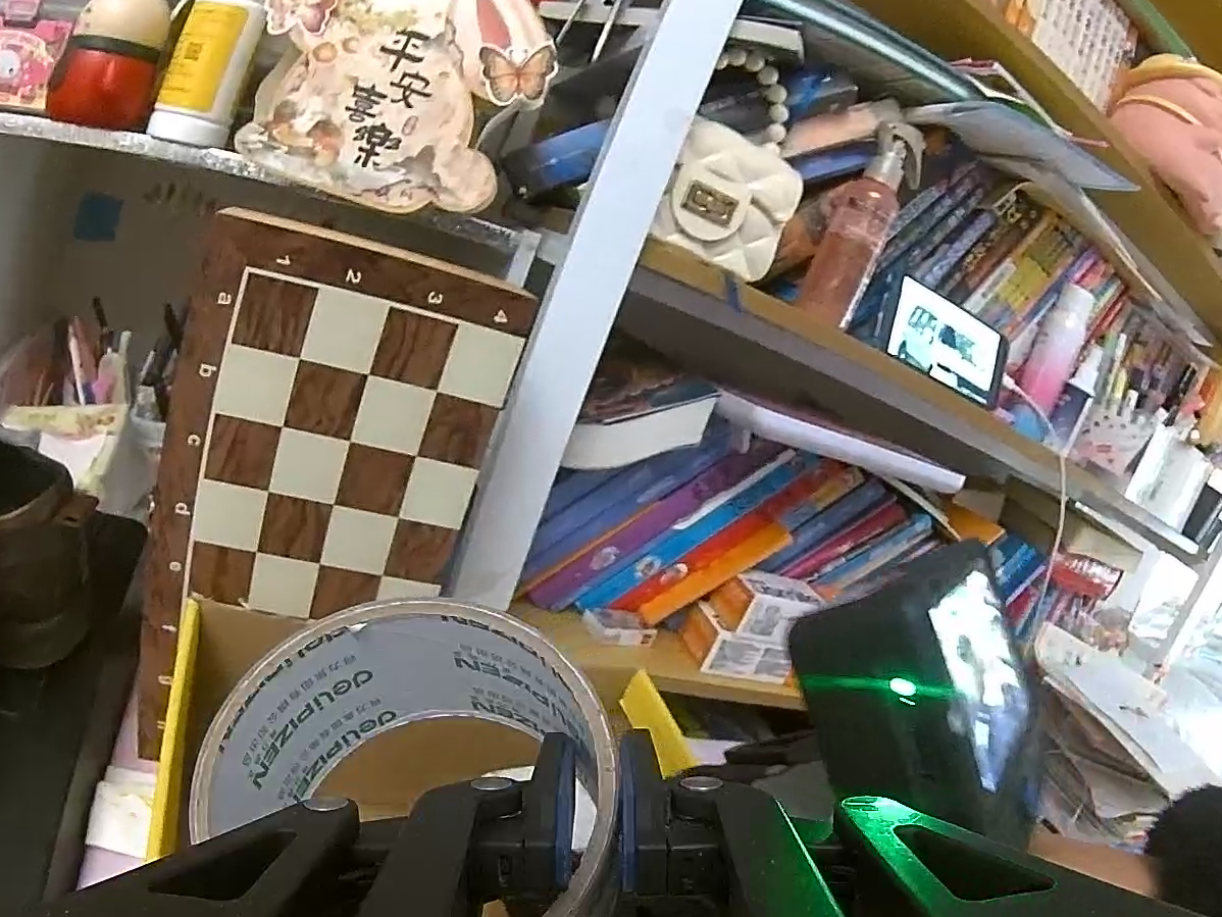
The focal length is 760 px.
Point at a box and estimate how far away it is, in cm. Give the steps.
Pixel: (754, 603)
Endpoints: (756, 637), (773, 575)
Size in pixels = sqrt((773 - 756)**2 + (637 - 575)**2) = 64 px
Real size ~ 5.3 cm
Depth = focal length * real size / size in pixels = 760 * 5.3 / 64 = 62.9 cm
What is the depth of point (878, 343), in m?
0.549
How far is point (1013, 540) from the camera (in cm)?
79.0
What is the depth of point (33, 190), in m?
0.403
